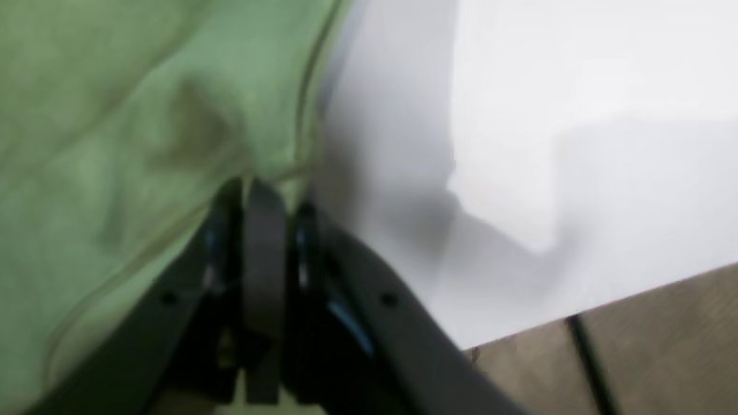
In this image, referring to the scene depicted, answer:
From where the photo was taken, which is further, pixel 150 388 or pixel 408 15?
pixel 408 15

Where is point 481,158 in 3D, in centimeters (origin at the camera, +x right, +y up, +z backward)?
(3.1, 1.3, -15.9)

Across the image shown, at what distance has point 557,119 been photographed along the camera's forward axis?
0.153m

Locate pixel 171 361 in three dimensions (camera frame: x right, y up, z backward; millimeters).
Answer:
(-27, -21, -67)

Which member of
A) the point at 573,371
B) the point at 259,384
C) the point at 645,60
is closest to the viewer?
the point at 259,384

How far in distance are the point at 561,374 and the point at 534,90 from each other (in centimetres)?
95.6

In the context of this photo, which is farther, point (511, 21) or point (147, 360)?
point (511, 21)

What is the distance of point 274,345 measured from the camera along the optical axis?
0.090 m

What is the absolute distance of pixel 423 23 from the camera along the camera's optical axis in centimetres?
15.0

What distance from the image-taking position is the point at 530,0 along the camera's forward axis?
0.478 feet

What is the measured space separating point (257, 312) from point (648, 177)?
0.382 feet

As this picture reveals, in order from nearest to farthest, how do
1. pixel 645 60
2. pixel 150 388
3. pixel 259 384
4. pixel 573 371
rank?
pixel 150 388, pixel 259 384, pixel 645 60, pixel 573 371

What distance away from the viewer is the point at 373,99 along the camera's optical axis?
0.519ft

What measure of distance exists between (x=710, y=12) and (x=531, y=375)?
96.2cm

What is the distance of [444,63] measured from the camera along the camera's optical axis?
0.153m

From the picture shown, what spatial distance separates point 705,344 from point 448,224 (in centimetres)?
96.5

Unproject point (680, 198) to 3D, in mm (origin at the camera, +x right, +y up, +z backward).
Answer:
(81, 1, -155)

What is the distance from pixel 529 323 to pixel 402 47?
9.2cm

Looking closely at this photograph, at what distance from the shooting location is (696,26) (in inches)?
5.63

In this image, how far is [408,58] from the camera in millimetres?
154

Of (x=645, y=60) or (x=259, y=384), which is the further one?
(x=645, y=60)

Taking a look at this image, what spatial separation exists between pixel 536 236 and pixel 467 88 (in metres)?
0.048

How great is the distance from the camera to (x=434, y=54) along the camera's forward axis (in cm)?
15.2
